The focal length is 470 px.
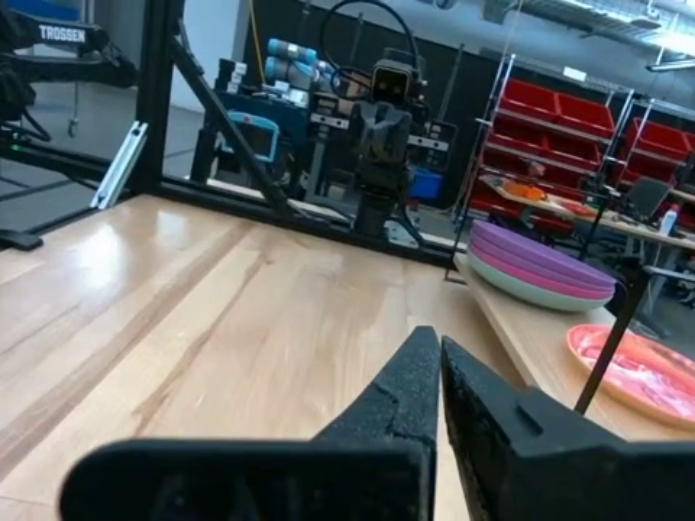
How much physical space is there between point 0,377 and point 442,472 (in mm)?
304

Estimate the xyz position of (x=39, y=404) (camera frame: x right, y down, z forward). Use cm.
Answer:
(-19.4, 9.2, 31.1)

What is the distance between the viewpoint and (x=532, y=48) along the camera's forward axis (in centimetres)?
431.0

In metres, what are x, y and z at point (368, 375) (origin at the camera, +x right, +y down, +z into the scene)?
(0.020, 0.104, 0.420)

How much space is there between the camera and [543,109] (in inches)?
141.52

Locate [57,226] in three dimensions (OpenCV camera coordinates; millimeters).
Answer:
(-336, -39, 570)

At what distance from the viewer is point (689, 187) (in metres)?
3.59

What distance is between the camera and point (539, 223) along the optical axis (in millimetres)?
3130

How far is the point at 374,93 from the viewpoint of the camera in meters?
0.57

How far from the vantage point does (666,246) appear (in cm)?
323.8

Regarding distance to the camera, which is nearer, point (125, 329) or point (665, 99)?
point (125, 329)

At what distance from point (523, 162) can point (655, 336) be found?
1585 mm

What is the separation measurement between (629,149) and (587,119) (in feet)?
1.83

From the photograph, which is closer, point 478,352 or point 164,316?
point 164,316

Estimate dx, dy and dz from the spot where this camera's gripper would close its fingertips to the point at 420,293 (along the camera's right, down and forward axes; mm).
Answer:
(80, 25, 519)

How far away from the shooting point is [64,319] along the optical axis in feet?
1.31

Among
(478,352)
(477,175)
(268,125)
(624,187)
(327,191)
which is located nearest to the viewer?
(478,352)

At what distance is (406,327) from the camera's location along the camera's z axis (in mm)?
526

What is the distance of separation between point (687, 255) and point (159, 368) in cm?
413.7

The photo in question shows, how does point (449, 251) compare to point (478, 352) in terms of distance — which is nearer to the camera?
point (478, 352)

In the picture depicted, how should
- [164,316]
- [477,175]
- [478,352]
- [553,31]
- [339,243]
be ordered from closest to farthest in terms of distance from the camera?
[164,316]
[478,352]
[339,243]
[477,175]
[553,31]

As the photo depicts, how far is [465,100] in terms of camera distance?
13.625 ft

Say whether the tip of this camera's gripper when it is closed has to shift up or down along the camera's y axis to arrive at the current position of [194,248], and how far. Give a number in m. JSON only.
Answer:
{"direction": "up", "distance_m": 0.035}

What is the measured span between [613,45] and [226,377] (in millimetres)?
5136

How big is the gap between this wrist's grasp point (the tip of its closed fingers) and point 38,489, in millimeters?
255

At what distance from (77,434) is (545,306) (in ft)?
1.51

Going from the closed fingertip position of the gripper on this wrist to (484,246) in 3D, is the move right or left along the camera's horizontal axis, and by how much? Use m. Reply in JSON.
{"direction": "right", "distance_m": 0.146}
